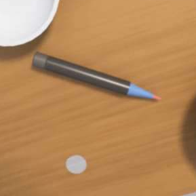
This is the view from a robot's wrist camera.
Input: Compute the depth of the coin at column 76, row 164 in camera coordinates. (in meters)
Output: 0.311 meters
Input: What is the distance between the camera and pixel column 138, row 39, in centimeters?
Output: 27.2 centimeters
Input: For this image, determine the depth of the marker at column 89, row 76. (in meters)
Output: 0.270 meters
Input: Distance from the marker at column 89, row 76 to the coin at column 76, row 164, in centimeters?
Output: 9.8 centimeters
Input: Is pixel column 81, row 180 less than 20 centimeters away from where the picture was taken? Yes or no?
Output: no
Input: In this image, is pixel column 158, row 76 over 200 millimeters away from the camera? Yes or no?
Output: yes
